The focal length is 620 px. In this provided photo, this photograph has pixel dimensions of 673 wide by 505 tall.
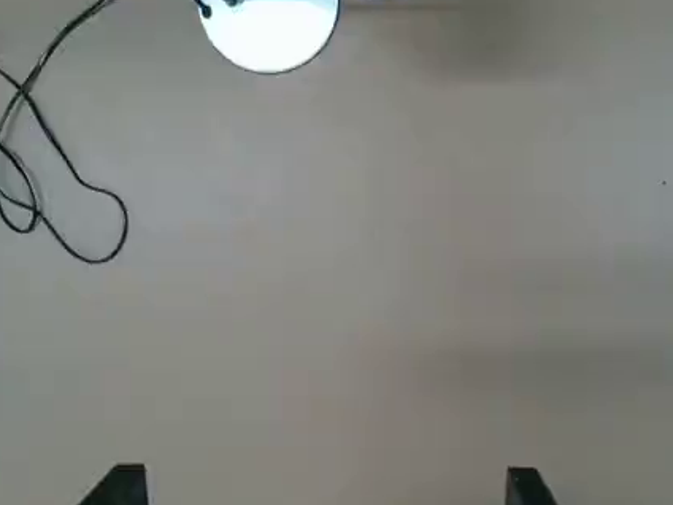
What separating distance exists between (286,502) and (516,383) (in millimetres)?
276

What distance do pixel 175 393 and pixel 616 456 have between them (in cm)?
47.2

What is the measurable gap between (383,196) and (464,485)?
0.317 metres

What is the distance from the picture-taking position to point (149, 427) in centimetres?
65.9

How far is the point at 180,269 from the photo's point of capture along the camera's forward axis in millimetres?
647

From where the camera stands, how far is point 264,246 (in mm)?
640

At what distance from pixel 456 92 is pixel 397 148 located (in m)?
0.080

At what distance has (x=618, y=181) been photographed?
61.3 centimetres

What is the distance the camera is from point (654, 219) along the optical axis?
2.009 ft

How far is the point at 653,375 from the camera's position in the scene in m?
0.620

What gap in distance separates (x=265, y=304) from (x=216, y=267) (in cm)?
6.3

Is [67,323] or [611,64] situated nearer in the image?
[611,64]

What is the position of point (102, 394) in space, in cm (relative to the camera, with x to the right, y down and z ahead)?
(-24.9, 15.2, 66.0)

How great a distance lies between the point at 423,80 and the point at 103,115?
0.326m

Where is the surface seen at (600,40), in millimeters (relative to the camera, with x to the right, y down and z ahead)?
(263, -211, 607)

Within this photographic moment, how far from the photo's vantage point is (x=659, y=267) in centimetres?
61.4

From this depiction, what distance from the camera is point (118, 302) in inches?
25.72

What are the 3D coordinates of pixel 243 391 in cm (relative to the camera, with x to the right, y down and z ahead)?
(-9.7, 14.7, 65.0)

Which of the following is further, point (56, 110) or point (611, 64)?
point (56, 110)

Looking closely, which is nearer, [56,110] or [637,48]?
[637,48]

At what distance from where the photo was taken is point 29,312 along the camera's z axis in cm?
66.0
